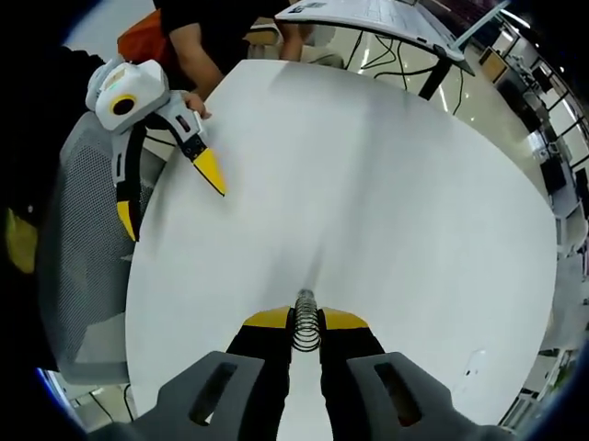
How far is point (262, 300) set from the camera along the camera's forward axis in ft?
0.645

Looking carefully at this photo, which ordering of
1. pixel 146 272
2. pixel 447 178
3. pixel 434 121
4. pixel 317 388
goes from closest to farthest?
1. pixel 317 388
2. pixel 146 272
3. pixel 447 178
4. pixel 434 121

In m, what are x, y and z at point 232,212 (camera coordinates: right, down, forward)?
(-0.081, -0.014, 0.217)

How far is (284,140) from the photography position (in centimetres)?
23.8

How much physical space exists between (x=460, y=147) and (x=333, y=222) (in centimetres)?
29.0

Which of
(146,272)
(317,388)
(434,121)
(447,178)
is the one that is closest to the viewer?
(317,388)

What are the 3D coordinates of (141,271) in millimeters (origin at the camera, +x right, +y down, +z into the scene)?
(-225, 66, 199)

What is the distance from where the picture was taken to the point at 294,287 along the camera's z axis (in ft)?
0.656

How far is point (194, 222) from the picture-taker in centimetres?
21.4

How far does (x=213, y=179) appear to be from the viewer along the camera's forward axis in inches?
6.63

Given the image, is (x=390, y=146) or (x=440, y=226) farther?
(x=390, y=146)

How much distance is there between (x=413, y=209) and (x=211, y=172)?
236mm

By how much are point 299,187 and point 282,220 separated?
44 mm

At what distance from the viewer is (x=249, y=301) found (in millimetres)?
196

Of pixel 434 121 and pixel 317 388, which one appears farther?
pixel 434 121

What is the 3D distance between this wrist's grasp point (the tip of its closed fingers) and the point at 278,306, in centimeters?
8.0

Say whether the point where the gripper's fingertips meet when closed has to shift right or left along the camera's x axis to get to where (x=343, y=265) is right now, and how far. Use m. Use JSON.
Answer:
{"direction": "right", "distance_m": 0.041}

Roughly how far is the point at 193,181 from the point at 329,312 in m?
0.228

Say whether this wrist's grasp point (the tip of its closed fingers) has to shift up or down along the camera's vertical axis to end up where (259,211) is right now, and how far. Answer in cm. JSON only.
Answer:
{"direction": "up", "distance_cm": 7.7}

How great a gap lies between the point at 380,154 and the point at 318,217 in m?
0.123

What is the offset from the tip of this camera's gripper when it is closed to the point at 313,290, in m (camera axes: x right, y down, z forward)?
(0.008, 0.009, 0.074)

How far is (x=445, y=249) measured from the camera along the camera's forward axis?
0.208 m

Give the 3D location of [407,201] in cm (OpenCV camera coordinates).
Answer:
(13.4, -2.9, 22.1)

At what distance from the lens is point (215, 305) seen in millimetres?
194

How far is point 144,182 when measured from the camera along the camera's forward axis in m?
0.220

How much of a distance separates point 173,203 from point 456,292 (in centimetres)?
40.4

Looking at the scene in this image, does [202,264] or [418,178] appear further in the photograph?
[418,178]
